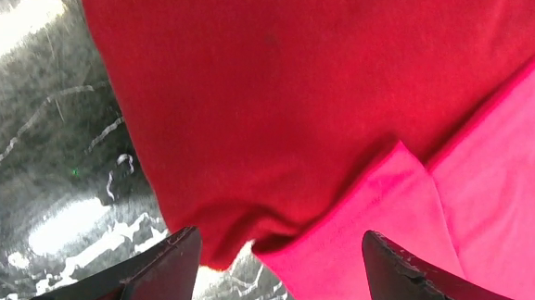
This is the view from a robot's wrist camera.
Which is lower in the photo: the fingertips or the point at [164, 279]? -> The point at [164, 279].
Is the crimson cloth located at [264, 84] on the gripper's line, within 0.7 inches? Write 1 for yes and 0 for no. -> 0
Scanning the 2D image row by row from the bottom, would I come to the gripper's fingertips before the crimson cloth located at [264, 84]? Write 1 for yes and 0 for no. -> 1.
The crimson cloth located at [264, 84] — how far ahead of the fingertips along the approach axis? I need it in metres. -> 0.063 metres.
